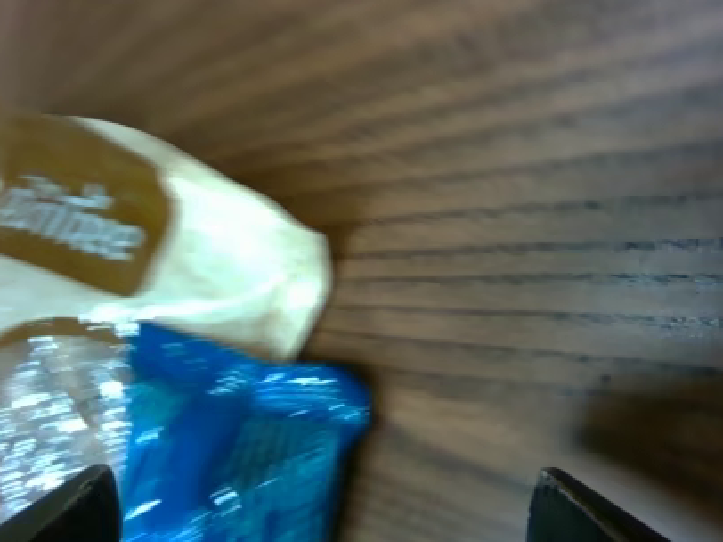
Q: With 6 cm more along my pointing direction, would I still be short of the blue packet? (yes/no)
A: no
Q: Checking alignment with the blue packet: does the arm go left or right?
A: Should be left.
